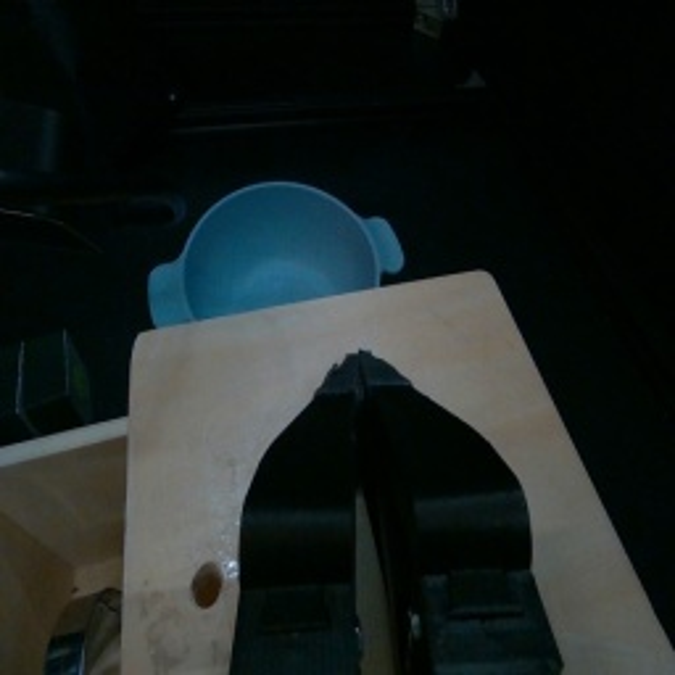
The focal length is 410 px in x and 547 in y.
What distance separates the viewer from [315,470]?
0.08 m

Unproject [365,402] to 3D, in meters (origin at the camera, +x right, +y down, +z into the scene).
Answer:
(0.008, 0.014, 0.120)

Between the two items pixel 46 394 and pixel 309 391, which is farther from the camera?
pixel 46 394

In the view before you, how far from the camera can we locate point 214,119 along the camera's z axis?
0.38 meters

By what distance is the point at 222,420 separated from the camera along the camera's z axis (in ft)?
0.45

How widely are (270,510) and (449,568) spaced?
0.03m

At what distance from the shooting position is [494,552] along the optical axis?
0.07 m

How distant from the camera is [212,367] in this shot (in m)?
0.15

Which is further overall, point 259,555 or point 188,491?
point 188,491

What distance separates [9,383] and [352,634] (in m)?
0.24

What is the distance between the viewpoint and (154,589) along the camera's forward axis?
0.11 m

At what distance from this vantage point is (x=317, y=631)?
67 millimetres

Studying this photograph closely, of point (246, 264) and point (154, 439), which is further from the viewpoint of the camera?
point (246, 264)

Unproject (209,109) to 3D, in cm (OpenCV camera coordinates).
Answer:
(-11.6, -15.5, 37.2)

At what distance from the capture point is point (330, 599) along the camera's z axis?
0.231 feet

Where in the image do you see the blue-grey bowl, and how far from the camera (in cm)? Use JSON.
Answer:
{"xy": [275, 257], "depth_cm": 29.8}

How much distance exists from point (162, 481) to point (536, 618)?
0.10 metres

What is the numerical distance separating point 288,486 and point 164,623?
60 millimetres
